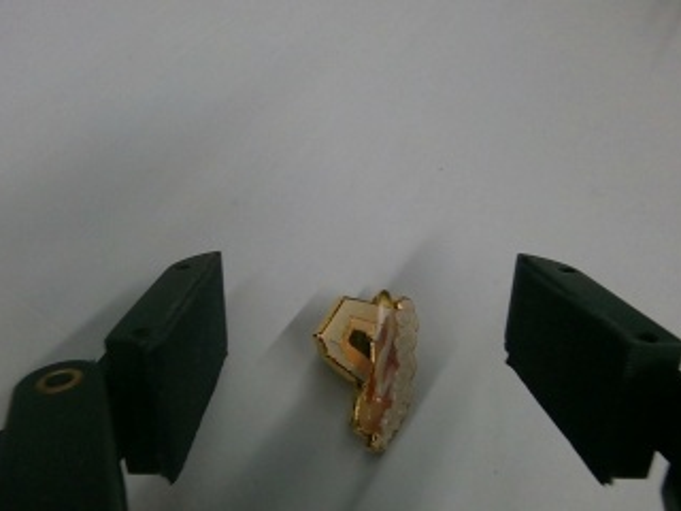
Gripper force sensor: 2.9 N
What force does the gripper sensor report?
The gripper force sensor reports 2.9 N.

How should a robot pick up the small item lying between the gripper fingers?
Gently, by its edges

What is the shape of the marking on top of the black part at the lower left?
It is a round ring.

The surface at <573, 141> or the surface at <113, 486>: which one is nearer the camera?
The surface at <113, 486>

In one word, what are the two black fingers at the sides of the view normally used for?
Gripping

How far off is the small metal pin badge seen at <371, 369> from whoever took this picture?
0.11 meters

